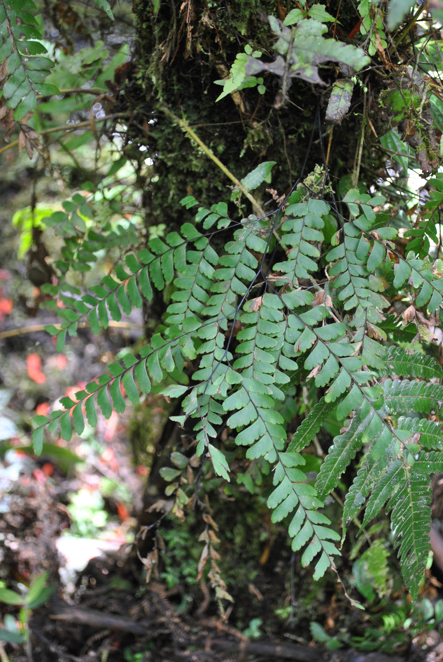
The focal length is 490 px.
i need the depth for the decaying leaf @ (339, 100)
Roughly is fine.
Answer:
336mm
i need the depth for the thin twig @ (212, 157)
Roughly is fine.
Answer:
399mm
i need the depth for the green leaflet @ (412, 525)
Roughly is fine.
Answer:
310mm
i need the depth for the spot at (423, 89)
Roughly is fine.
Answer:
357mm
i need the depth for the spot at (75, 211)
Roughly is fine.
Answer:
460mm
